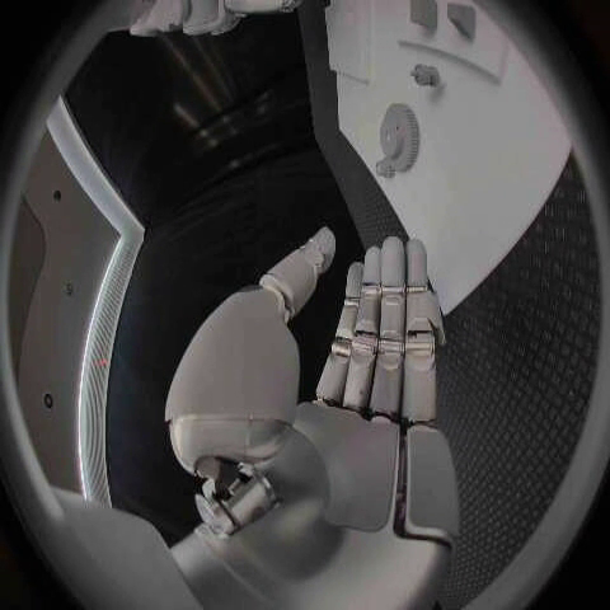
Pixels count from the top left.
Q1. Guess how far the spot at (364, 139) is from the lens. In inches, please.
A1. 9 inches

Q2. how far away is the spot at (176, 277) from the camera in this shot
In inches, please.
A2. 44 inches

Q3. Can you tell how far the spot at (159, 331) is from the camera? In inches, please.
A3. 37 inches

